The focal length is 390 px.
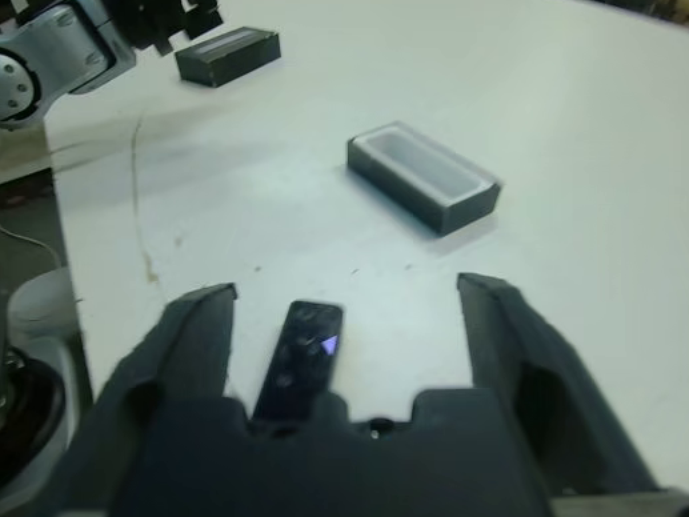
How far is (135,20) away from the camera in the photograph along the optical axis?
0.288 metres

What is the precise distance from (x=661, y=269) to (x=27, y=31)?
1.371ft

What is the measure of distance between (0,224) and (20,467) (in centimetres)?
123.0

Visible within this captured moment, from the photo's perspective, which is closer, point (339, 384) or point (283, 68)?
point (339, 384)

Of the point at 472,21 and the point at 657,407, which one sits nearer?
the point at 657,407

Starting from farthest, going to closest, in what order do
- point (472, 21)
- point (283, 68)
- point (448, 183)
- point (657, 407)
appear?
point (472, 21), point (283, 68), point (448, 183), point (657, 407)

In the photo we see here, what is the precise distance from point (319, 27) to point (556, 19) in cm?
33.3

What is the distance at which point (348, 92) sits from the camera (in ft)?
1.388

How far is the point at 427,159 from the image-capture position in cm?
28.7

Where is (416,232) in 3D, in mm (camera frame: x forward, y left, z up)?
(258, -46, 16)

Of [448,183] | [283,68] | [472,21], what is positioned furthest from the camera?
[472,21]

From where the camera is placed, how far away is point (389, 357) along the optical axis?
0.610 ft

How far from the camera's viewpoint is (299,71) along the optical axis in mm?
468

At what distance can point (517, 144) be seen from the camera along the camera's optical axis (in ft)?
1.114

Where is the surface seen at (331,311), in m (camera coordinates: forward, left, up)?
(0.198, 0.007, -0.027)

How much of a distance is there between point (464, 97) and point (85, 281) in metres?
0.363

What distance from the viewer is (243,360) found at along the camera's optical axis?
7.24 inches

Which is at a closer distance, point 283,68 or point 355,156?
point 355,156

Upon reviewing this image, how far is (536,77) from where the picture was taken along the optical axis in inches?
17.29

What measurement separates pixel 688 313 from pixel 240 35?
498 mm

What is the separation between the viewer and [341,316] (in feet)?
0.641

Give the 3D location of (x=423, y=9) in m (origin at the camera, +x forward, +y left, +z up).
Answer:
(0.630, -0.116, 0.366)

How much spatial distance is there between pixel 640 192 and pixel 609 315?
5.19 inches
